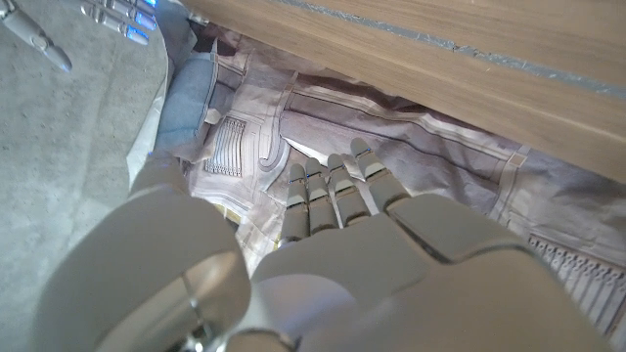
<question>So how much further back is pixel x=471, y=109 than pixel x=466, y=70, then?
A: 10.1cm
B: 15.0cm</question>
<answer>A</answer>
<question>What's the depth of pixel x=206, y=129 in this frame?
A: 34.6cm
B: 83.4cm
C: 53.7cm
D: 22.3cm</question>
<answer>B</answer>
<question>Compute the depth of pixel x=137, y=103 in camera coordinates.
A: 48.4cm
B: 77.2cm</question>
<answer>B</answer>
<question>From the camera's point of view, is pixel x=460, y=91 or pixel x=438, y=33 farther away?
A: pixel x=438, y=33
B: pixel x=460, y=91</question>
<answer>B</answer>
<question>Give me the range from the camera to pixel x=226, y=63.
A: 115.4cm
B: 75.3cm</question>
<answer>B</answer>
